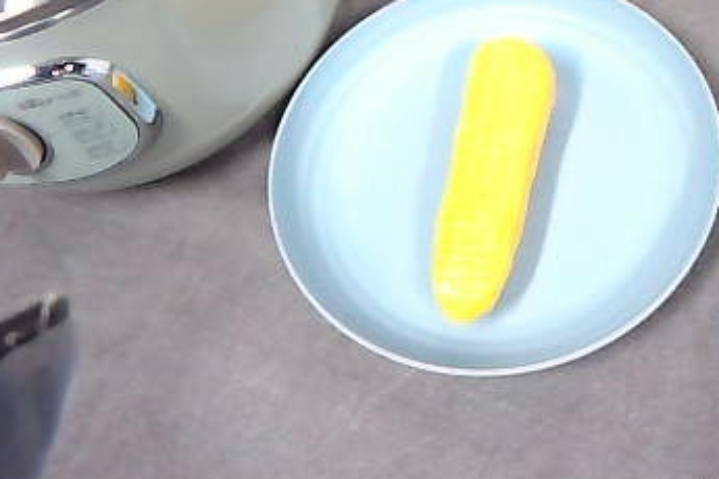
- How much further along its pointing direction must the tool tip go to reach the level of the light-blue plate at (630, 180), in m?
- 0.263 meters
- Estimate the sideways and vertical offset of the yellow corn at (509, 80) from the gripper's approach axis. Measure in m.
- Right 0.045 meters; down 0.051 meters
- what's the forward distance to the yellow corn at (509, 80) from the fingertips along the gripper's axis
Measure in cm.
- 27.5 centimeters
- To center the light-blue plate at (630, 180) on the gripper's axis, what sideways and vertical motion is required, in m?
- Right 0.098 meters; down 0.093 meters
